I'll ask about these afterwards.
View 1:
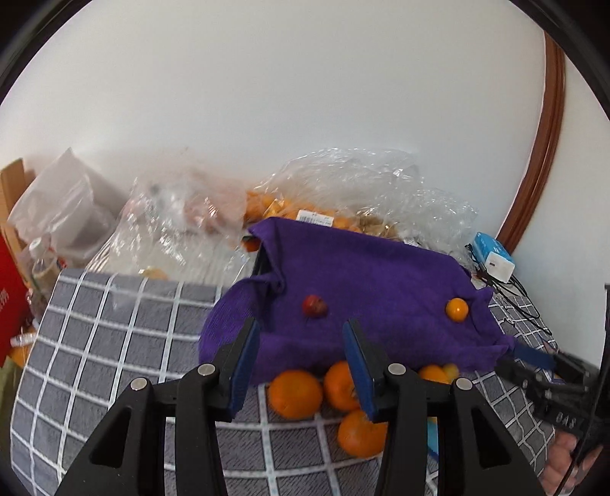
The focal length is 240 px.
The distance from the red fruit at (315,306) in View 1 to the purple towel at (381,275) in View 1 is 0.14 meters.
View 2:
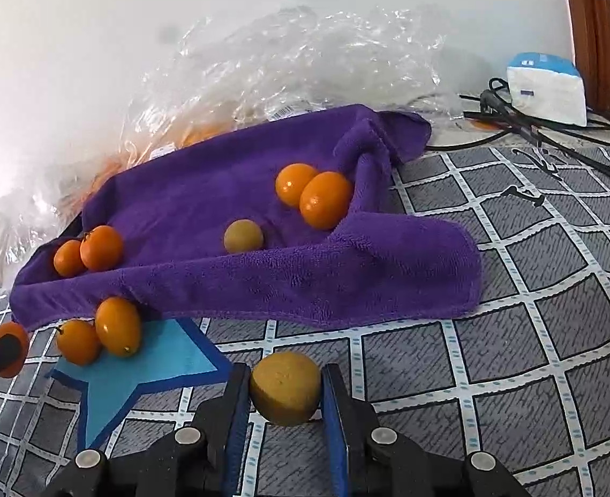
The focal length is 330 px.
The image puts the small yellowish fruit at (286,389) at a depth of 0.10 meters.
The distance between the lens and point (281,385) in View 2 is 0.10 meters.
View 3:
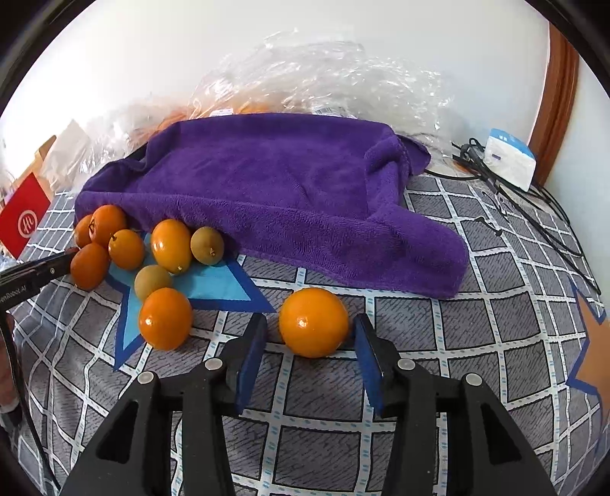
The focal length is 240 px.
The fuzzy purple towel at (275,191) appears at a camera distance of 0.20 meters.
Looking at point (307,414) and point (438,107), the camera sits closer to point (307,414).
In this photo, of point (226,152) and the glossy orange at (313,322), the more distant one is point (226,152).
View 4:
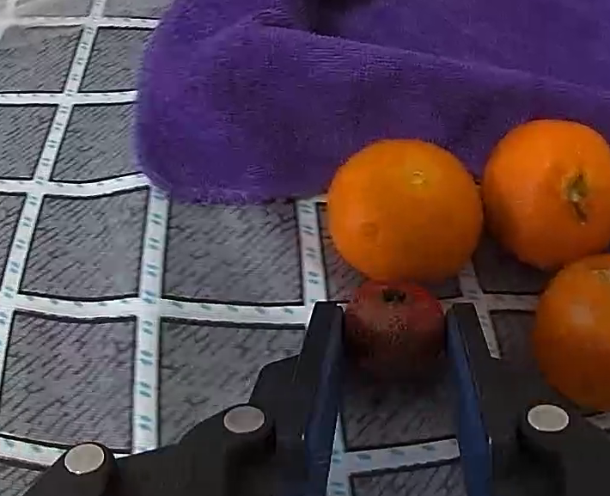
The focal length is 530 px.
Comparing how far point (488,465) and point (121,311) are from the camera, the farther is point (121,311).
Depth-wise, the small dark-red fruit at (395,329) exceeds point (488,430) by 0.04 meters.
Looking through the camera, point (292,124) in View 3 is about 0.27 meters away.
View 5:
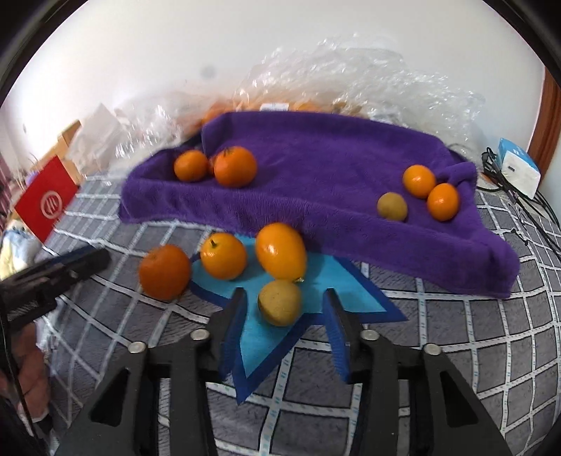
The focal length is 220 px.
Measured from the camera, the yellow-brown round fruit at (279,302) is 0.11 meters away.
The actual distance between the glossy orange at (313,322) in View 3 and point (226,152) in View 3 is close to 0.25 meters.
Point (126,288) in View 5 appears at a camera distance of 0.14 meters.
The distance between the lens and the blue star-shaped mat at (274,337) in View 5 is 0.12 meters.
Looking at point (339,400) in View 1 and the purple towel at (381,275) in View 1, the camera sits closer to point (339,400) in View 1.
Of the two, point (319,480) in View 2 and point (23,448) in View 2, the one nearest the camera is point (319,480) in View 2.
